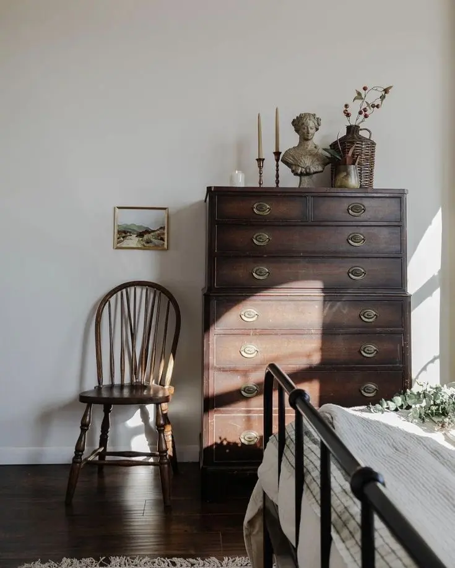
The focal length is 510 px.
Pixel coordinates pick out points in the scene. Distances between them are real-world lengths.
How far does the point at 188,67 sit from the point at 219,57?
0.20 metres

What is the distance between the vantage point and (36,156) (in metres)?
3.11

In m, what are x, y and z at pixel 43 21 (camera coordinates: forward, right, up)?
(3.12, -1.13, 1.60)

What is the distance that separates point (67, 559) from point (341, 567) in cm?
148

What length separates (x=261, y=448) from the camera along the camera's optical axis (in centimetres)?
258

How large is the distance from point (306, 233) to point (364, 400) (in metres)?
0.91

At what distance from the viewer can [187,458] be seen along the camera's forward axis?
123 inches

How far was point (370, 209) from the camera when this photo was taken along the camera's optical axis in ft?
8.80

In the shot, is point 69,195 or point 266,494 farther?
point 69,195

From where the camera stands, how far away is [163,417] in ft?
8.55

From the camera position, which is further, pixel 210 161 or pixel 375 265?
pixel 210 161

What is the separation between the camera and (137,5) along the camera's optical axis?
315 centimetres

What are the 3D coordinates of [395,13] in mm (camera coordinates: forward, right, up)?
(3236, 1061, 1708)

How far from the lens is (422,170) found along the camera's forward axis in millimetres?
3229

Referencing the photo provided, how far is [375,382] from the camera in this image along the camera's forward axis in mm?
2641

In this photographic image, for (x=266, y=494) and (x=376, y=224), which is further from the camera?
(x=376, y=224)

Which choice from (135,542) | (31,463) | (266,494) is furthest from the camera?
(31,463)

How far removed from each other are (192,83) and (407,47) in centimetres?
138

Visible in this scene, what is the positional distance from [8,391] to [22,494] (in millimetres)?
687

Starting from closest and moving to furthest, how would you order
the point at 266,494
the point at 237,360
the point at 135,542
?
the point at 266,494, the point at 135,542, the point at 237,360

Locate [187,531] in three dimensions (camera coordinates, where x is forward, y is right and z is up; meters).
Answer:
(2.23, -0.17, -1.08)

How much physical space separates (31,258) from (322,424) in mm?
2589

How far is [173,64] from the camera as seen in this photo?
316 cm
